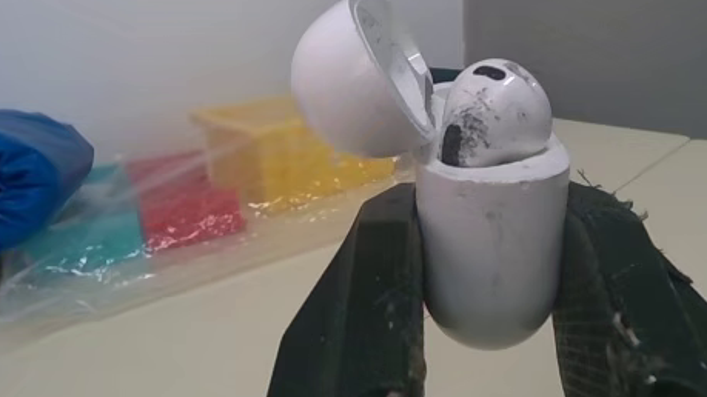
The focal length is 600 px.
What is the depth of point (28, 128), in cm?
42.8
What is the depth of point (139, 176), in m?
0.512
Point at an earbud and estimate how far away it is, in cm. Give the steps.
Pixel: (496, 111)
Edge pixels: (444, 113), (550, 113)
Span in pixels = 550 - 444 = 106 px
Physical span ≈ 1.4 cm
Depth = focal length * physical span / span in pixels = 600 * 1.4 / 106 = 7.9 cm
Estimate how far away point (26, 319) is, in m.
0.354
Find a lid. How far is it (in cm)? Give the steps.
Pixel: (362, 80)
Edge pixels: (322, 15), (400, 153)
Span in pixels = sqrt((400 - 322)^2 + (153 - 15)^2) = 159 px
Physical span ≈ 2.0 cm
Depth = focal length * physical span / span in pixels = 600 * 2.0 / 159 = 7.5 cm
